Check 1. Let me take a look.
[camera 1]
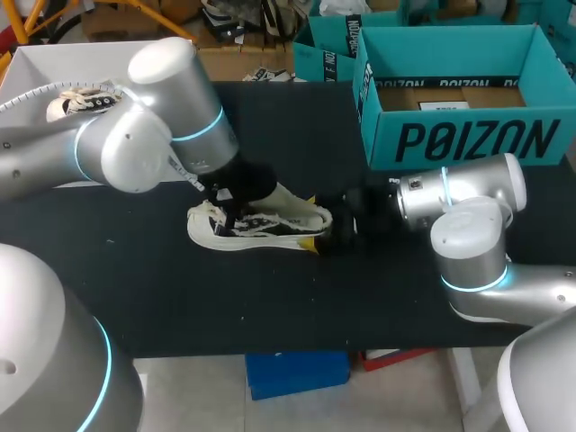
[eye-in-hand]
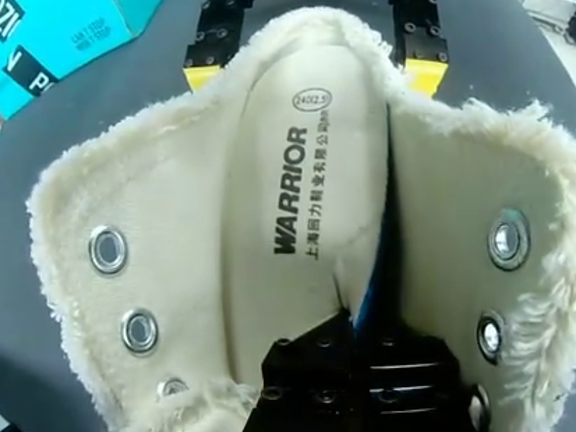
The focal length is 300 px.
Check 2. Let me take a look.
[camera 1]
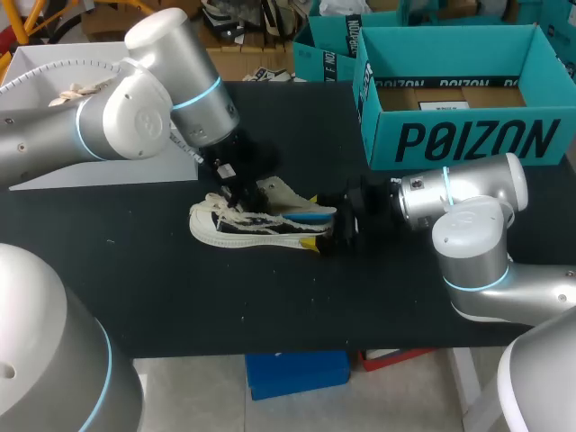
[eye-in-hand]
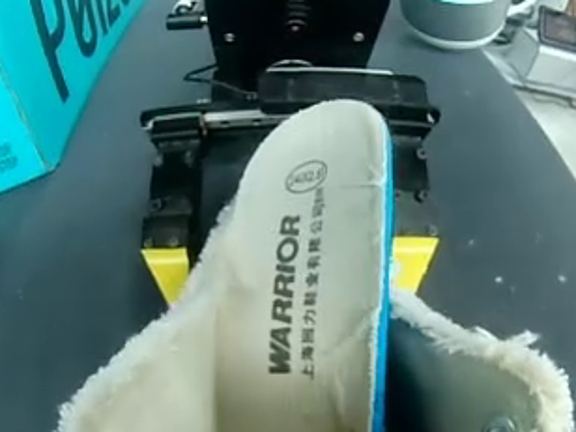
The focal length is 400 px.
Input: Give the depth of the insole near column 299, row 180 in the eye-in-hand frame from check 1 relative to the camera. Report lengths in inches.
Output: Approximately 4.4 inches.
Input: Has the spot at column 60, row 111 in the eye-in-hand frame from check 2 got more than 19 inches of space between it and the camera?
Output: no
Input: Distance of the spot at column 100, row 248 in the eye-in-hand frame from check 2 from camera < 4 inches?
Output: no
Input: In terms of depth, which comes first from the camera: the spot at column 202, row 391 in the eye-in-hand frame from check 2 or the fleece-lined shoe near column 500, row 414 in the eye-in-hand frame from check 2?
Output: the fleece-lined shoe near column 500, row 414 in the eye-in-hand frame from check 2
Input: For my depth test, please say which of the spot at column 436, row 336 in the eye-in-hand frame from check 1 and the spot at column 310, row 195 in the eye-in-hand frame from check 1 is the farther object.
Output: Looks like the spot at column 310, row 195 in the eye-in-hand frame from check 1.
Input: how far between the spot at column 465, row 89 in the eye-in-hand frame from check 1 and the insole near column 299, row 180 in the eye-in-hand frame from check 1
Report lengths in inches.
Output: ~4.9 inches
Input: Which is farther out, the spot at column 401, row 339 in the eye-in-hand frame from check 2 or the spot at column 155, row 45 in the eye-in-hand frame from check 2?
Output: The spot at column 155, row 45 in the eye-in-hand frame from check 2 is the more distant one.
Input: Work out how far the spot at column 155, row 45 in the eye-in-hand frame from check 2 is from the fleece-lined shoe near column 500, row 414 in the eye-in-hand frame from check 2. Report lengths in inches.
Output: approx 16.2 inches
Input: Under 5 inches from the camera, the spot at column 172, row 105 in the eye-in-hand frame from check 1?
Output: yes
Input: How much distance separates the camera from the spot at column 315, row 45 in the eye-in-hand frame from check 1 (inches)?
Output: Estimated at 4.8 inches.
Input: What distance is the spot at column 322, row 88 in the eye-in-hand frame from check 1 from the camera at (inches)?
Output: It's roughly 4.7 inches from the lens.
